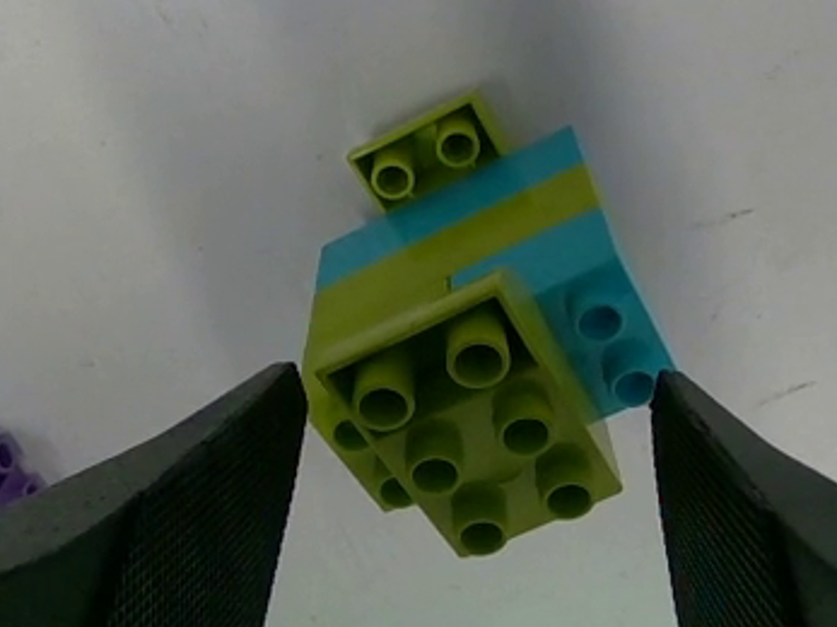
> How far away does the yellow-green lego @ <442, 145> sit from the point where this was shot? Reply in plain English.
Approximately 22 cm.
> How far does the yellow-green lego @ <442, 145> extend at its longest? Reply in plain English.
around 3 cm
> Would the yellow-green lego @ <442, 145> go between two walls 3 cm apart?
yes
